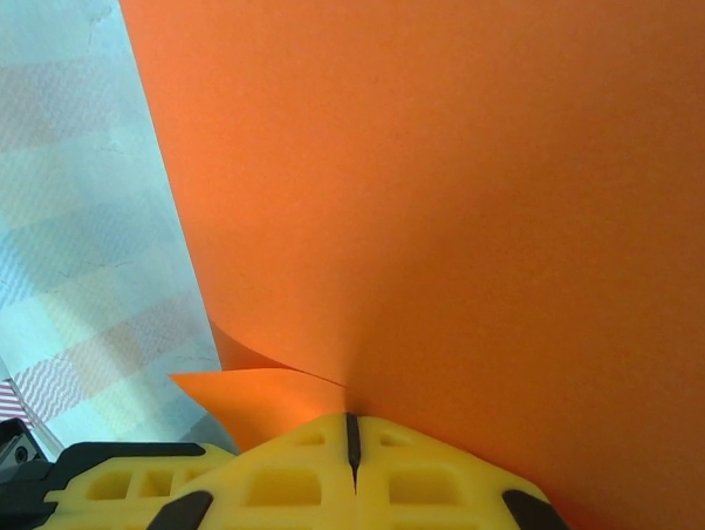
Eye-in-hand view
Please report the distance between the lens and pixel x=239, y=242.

roughly 89 mm

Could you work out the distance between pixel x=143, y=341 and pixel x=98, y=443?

roughly 36 mm

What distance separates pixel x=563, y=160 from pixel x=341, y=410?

roughly 66 mm

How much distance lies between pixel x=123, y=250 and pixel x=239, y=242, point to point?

roughly 67 mm

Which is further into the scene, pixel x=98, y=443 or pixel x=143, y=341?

pixel x=143, y=341

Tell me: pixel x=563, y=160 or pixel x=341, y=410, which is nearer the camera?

pixel x=563, y=160

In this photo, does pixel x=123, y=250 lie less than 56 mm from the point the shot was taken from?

no

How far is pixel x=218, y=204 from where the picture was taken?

roughly 87 mm

